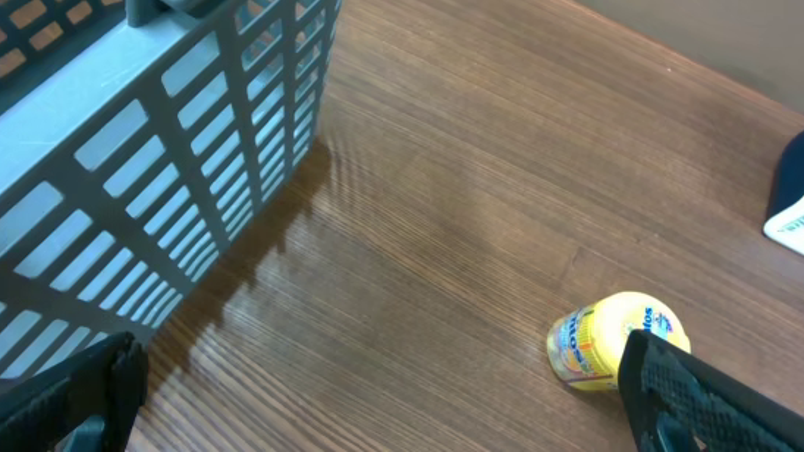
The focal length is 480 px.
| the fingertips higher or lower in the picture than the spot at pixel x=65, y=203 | lower |
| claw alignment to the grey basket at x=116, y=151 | left: 8.8 centimetres and up: 1.4 centimetres |
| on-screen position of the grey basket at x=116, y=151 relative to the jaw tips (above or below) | above |
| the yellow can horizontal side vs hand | right |
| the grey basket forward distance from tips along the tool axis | 7.6 centimetres |
